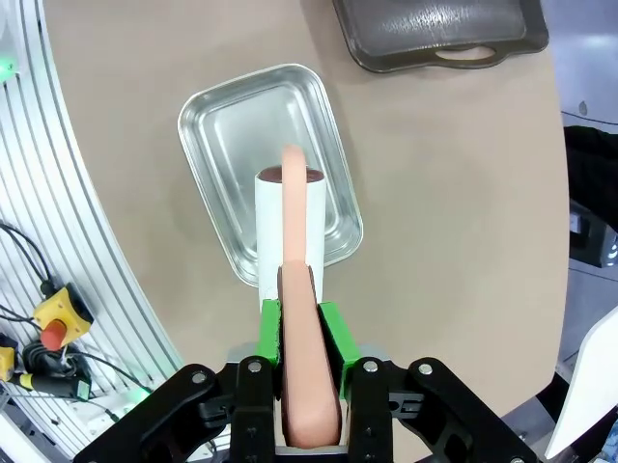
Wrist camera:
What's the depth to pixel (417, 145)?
roughly 36.5 centimeters
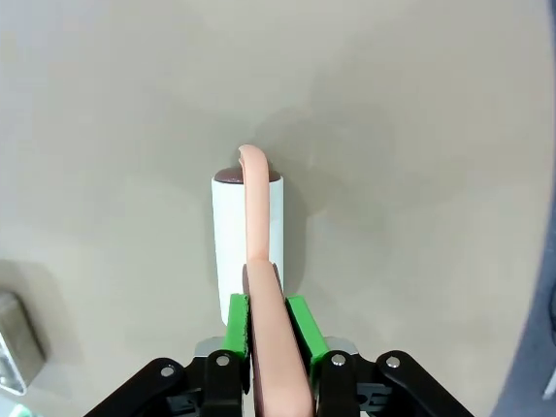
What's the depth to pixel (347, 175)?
roughly 23.2 centimeters
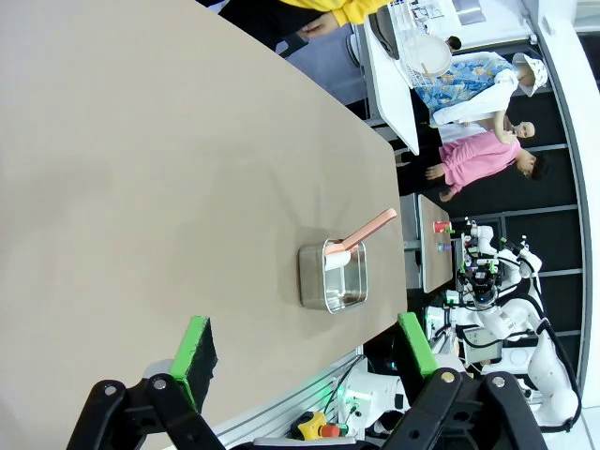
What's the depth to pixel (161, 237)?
roughly 35.3 centimeters
